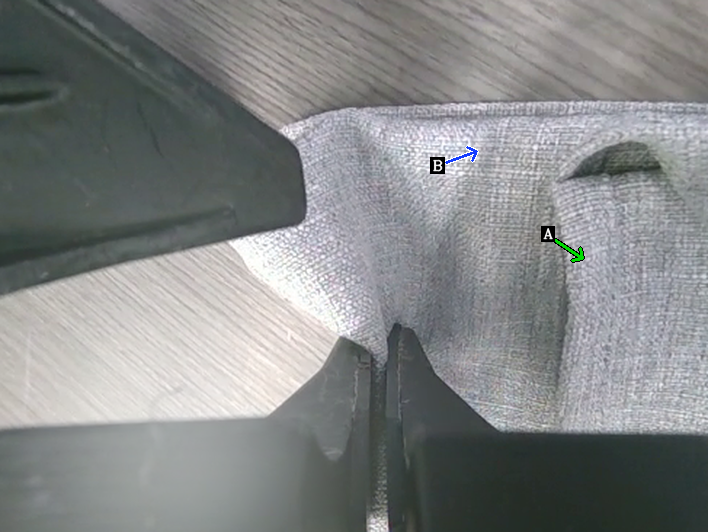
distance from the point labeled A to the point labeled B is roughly 32 mm
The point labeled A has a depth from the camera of 118 mm.
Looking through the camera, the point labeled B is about 124 mm away.
